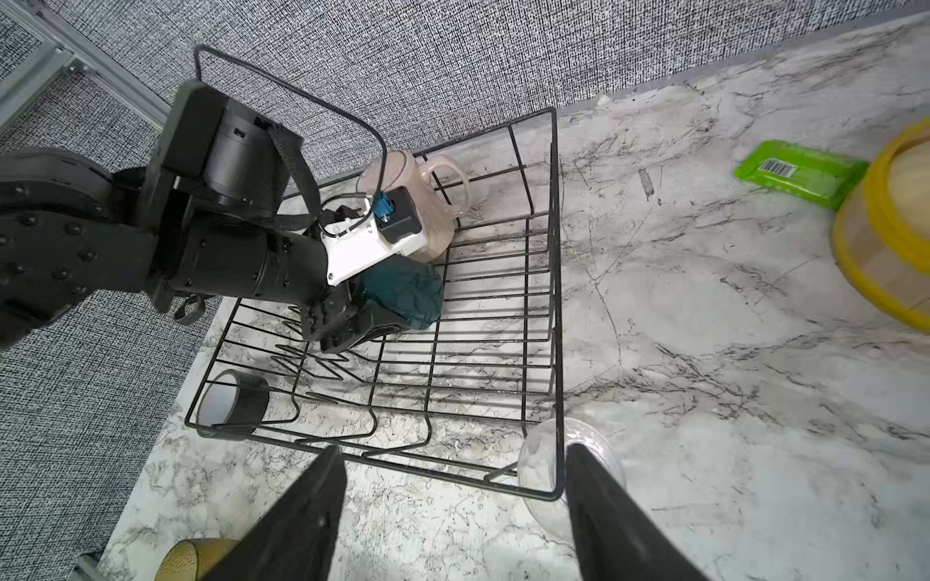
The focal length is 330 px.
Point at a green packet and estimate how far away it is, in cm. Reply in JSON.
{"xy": [815, 174], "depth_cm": 30.2}
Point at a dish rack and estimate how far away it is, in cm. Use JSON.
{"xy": [427, 402], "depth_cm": 36.4}
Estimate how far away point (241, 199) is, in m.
0.193
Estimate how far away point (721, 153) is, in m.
0.364
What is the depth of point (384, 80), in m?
0.554
